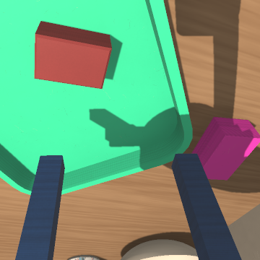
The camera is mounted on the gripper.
Measure the sideways offset of the block @ column 71, row 55 from the jaws.
[A] left 2.5 cm [B] right 2.5 cm
Answer: A
Would a 3 cm advance of the TCP along its approach vector fall short of the block @ column 71, row 55?
[A] No [B] Yes
Answer: B
How far is the bowl @ column 162, row 250 laterally from where the fingertips are?
[A] left 7.3 cm [B] right 7.3 cm
Answer: B
Give the depth of the bowl @ column 162, row 250 relative to the camera.
[A] 70.0 cm [B] 32.6 cm
Answer: B
